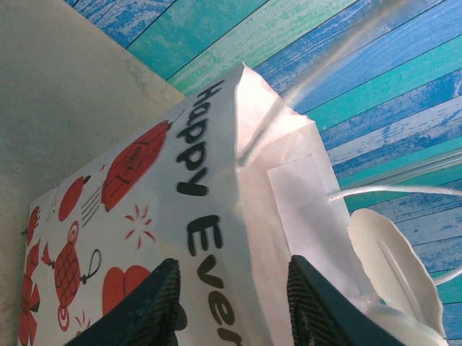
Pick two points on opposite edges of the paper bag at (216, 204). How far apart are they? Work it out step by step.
Real size ≈ 28.3 cm
Opposite edges: (30, 206), (343, 204)
Size in the image = √((343 - 30)² + (206 - 204)²) = 313 px
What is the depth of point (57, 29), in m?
0.380
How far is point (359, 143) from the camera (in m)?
0.807
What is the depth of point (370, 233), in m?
0.196
